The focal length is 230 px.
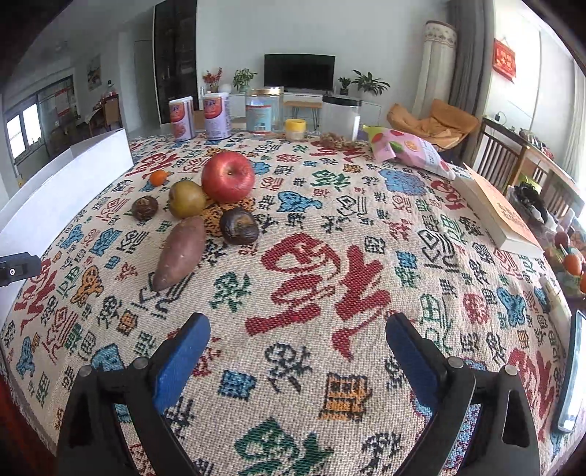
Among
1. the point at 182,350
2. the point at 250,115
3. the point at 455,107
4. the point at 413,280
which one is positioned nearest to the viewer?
the point at 182,350

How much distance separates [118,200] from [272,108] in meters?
0.363

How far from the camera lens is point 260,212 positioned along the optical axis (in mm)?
261

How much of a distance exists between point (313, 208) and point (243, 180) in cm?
9.2

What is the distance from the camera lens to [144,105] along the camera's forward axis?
115.17 inches

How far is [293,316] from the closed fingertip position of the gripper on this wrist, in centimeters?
4.5

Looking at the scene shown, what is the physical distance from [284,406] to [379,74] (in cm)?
301.5

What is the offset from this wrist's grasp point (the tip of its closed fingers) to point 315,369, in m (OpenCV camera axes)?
(0.013, 0.045, 0.012)

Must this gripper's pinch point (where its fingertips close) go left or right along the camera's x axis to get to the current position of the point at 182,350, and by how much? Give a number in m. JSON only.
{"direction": "left", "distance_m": 0.048}

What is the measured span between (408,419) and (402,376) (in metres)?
0.035

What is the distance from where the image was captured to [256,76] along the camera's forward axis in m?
2.204

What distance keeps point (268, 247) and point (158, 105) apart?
12.442ft

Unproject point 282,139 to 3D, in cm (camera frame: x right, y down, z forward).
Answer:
(-3.1, -25.9, 47.5)

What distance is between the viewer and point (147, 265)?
0.199 meters

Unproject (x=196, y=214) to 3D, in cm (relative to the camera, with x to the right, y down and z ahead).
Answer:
(-11.9, -4.5, 24.8)

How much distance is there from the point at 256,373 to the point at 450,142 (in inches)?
74.77

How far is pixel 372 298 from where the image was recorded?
0.185 meters

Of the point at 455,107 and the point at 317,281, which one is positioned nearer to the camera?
the point at 317,281

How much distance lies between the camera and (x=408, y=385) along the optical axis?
12.8 centimetres

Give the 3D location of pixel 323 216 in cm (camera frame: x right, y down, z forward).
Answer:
(3.1, -3.9, 24.4)

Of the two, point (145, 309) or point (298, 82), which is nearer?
point (145, 309)

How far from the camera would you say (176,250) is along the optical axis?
174 mm

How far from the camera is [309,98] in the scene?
221.9 centimetres

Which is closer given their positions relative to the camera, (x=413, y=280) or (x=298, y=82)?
(x=413, y=280)

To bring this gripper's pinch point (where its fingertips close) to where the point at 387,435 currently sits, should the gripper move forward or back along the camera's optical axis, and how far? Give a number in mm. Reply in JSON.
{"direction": "back", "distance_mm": 26}

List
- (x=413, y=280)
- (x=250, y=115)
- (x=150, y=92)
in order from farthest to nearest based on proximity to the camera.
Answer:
(x=150, y=92)
(x=250, y=115)
(x=413, y=280)

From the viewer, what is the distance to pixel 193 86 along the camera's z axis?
2265mm
